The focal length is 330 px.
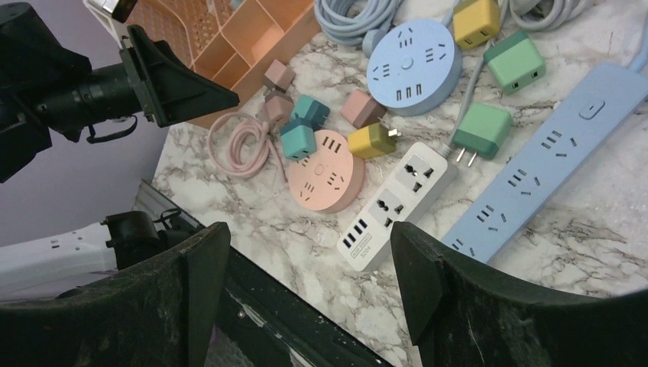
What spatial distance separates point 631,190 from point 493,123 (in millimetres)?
120

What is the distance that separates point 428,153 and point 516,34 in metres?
0.14

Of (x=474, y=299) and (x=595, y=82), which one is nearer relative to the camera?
(x=474, y=299)

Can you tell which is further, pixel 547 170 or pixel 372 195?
pixel 372 195

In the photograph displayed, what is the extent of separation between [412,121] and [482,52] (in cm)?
10.3

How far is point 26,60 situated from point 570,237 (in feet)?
1.73

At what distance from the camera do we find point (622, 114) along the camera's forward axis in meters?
0.26

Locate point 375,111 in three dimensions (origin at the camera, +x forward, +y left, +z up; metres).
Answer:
(0.407, -0.060, 0.092)

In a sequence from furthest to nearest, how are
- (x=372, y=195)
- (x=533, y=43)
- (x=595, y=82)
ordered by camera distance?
(x=372, y=195) > (x=533, y=43) > (x=595, y=82)

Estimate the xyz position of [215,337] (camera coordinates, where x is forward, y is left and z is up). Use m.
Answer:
(0.544, 0.184, -0.251)

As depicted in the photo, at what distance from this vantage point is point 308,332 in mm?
439

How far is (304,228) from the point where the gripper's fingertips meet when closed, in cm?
32.6

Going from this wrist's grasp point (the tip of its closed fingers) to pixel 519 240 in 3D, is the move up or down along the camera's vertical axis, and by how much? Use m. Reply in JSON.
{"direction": "down", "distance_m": 0.033}

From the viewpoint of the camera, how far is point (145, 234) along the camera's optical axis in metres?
0.52

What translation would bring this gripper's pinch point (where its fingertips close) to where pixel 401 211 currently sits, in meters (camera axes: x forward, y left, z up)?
(0.206, -0.087, -0.009)

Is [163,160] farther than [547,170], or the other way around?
[163,160]

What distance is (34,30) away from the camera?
30.7 centimetres

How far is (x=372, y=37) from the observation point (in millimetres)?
409

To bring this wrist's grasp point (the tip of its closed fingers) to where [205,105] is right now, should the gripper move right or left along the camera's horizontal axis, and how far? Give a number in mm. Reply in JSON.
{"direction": "left", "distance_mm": 126}

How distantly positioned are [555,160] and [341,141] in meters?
0.23

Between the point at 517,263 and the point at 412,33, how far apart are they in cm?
27.3

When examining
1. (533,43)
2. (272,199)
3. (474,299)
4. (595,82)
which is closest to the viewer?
(474,299)

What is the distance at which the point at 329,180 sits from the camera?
42.2 cm

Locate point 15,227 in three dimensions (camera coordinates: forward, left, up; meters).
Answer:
(0.650, 0.617, -0.083)

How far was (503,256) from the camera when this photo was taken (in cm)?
31.6

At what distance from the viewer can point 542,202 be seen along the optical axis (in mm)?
281

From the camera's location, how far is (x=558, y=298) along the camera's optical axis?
0.06m
